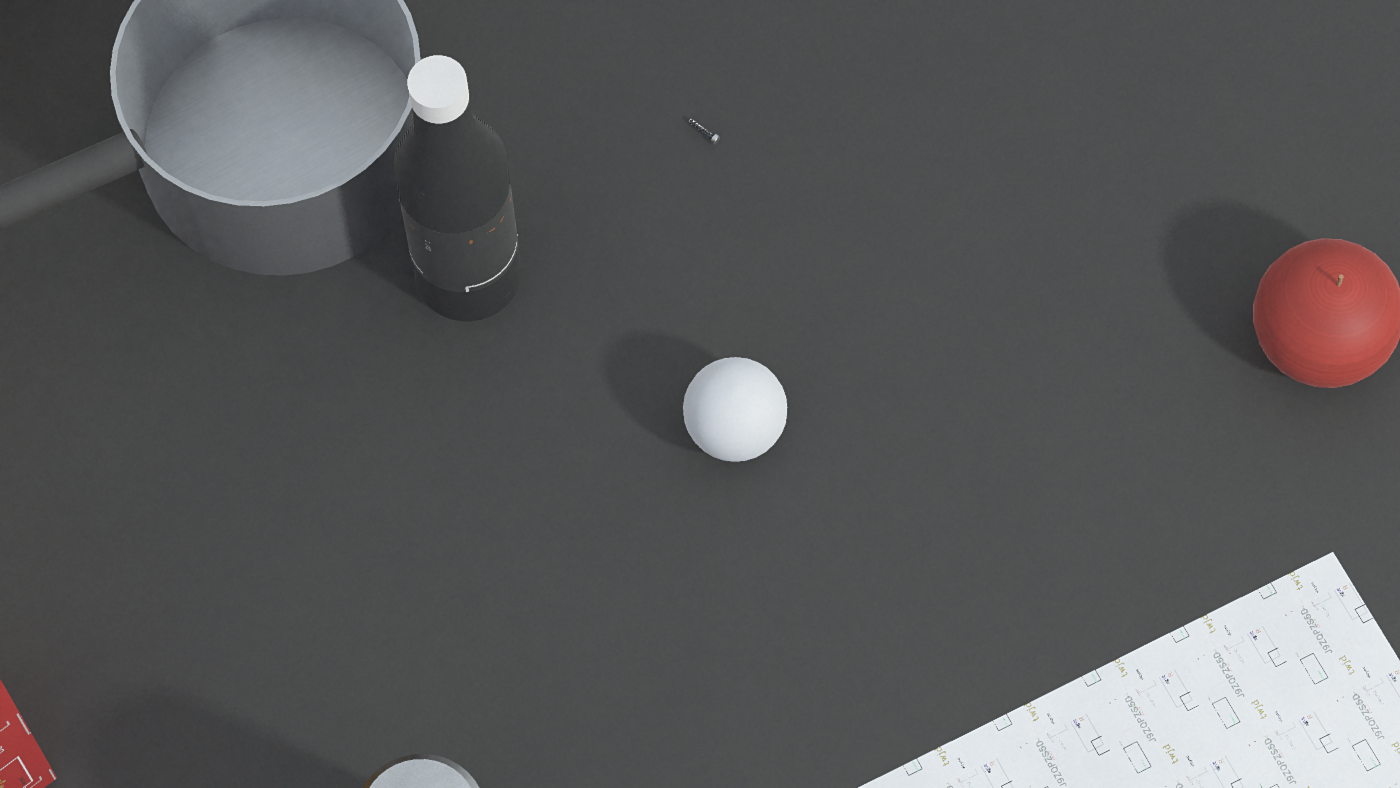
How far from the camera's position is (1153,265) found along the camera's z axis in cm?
210.5

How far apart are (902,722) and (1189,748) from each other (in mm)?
153

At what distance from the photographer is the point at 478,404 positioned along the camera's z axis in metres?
2.077

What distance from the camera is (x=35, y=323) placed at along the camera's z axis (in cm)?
209.9

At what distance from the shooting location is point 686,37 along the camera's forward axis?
7.102ft

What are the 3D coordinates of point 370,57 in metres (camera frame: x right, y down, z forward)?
(-0.189, -0.193, 2.157)

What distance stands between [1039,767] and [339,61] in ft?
1.881

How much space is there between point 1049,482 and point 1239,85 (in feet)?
0.887

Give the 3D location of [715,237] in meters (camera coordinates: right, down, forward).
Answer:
(0.009, -0.088, 2.115)

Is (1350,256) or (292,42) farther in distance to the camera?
(292,42)

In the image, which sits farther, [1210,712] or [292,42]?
[292,42]

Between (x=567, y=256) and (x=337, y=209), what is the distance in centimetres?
14.0

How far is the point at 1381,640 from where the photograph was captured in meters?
2.017

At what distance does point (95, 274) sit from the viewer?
2.110m

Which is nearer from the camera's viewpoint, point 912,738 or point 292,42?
point 912,738

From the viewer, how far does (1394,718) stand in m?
2.000

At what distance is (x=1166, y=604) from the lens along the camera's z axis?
202.7 centimetres

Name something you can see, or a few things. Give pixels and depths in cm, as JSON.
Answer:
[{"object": "ball", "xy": [735, 409], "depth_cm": 201.5}]
